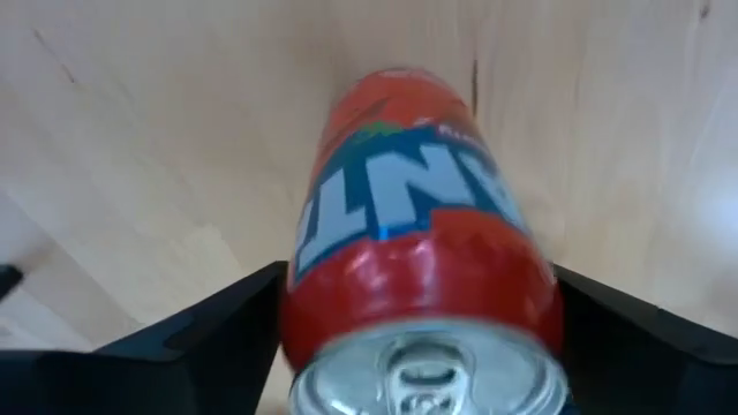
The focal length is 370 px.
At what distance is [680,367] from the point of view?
0.058 meters

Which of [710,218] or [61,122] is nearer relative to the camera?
[61,122]

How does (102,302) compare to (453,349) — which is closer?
(453,349)

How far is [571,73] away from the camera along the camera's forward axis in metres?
0.157

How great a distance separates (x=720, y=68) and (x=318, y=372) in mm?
201

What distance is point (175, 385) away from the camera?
0.057 meters

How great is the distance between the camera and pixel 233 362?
0.242 ft

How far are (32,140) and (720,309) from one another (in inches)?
16.60

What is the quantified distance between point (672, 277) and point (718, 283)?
0.112ft

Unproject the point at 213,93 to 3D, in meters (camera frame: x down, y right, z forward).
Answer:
(-0.051, -0.069, 0.161)

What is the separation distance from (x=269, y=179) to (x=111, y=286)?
0.139 m

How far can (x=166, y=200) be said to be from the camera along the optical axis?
195 mm

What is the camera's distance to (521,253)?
0.075 m

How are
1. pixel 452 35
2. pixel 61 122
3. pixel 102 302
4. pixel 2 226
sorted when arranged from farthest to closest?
pixel 102 302
pixel 2 226
pixel 61 122
pixel 452 35

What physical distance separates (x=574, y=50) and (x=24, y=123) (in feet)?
0.798

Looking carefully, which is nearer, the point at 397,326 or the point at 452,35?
the point at 397,326

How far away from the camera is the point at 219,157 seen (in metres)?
0.180

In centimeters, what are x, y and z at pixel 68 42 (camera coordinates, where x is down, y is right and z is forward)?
(-6.8, -12.2, 14.8)

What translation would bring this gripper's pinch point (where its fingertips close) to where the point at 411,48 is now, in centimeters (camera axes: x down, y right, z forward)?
(-8.5, 0.6, 4.1)

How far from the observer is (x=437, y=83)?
0.145 m

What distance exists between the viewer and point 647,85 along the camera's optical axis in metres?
0.161

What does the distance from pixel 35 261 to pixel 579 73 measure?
12.18 inches

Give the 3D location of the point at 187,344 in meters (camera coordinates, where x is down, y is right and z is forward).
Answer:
(0.022, -0.030, 0.061)

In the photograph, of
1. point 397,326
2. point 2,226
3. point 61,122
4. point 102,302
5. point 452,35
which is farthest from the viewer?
point 102,302

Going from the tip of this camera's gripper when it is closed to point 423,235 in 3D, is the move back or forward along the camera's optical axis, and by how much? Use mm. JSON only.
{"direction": "back", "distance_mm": 40}

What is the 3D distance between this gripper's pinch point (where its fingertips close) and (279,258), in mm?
130

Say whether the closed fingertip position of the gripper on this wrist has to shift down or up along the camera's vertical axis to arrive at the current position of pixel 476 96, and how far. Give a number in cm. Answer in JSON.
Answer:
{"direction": "up", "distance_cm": 6.9}
